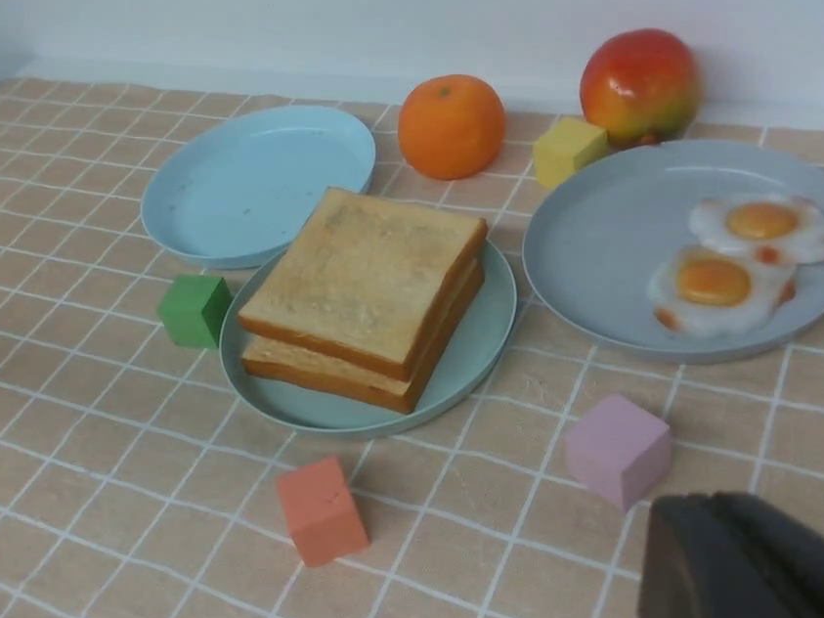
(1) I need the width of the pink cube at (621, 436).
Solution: 4.7 cm
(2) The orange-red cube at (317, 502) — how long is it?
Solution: 4.8 cm
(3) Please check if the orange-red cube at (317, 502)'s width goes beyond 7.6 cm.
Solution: No
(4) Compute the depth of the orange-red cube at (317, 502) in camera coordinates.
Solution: 43.3 cm
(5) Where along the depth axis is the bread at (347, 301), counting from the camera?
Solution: 51.8 cm
